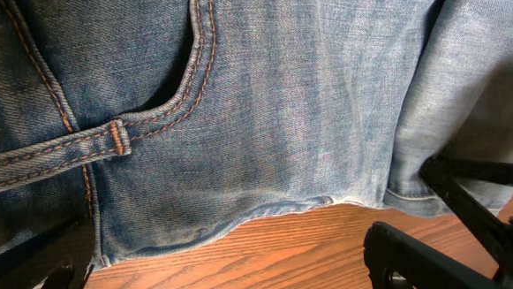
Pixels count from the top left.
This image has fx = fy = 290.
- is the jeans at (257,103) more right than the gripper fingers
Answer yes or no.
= Yes
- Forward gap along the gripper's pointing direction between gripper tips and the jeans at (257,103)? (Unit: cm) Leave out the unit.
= 5.3
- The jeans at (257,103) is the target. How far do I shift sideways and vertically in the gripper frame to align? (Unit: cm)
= right 1.3 and up 2.5
